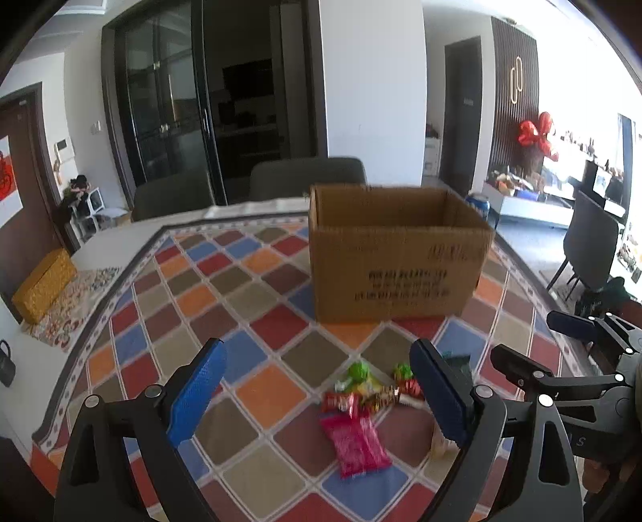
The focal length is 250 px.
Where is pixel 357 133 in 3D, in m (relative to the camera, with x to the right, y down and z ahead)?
(0.222, -0.787, 1.229)

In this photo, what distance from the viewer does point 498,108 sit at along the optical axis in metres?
1.507

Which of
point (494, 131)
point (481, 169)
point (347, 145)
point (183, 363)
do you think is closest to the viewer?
point (183, 363)

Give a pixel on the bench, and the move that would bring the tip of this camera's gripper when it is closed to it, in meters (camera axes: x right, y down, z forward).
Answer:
[209,281], offset (-0.206, -0.018, 0.305)

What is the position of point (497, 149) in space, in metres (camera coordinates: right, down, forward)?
(1.828, -1.259, 1.779)

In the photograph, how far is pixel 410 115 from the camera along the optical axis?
3.745 ft

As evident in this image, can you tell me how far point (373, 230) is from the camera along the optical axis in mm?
245

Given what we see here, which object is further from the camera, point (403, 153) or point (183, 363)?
point (403, 153)

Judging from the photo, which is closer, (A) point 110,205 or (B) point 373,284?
(B) point 373,284

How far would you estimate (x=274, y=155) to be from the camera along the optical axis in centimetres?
299.8

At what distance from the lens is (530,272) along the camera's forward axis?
394 mm

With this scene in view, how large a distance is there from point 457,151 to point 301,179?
118.00 inches

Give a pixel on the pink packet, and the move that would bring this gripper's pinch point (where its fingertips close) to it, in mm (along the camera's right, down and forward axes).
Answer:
(355,446), offset (37, 136, 67)

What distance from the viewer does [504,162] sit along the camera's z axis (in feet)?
6.057

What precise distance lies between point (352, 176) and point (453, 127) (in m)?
3.071

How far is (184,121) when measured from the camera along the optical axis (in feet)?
4.045

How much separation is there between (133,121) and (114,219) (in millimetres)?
751

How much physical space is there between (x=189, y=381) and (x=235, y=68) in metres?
3.705

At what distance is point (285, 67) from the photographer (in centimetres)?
112.8
